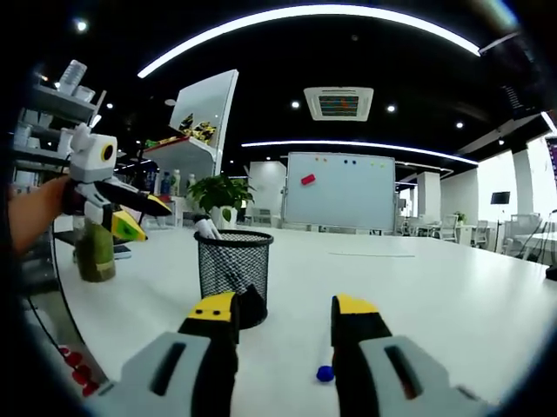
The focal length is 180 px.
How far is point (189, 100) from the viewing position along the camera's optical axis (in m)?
1.320

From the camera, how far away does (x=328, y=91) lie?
2036mm

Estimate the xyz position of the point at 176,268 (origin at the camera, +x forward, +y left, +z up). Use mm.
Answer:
(300, 219, -119)

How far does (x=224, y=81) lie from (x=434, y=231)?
4306 mm

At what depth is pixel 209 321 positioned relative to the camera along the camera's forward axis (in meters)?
0.066

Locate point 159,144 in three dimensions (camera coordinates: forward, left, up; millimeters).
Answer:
(993, 887, 446)

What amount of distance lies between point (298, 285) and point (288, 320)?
0.372 ft

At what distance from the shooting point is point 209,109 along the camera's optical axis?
4.094 feet

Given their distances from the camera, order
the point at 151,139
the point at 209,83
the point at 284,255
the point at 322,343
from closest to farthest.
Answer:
the point at 322,343, the point at 284,255, the point at 151,139, the point at 209,83

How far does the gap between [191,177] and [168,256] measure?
915 millimetres

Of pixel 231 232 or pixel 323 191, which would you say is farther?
pixel 323 191

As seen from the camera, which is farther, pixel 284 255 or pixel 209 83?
pixel 209 83

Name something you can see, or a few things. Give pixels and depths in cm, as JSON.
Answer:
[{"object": "whiteboard", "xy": [339, 191], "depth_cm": 137.7}, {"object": "pen holder", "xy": [233, 276], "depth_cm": 15.7}, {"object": "white marker", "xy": [207, 228], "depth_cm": 18.3}]

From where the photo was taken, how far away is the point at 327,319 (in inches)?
7.36

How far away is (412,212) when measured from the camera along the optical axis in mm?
5394

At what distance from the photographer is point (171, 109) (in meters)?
2.795

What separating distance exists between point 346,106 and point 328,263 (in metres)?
2.635

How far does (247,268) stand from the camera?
0.163 m
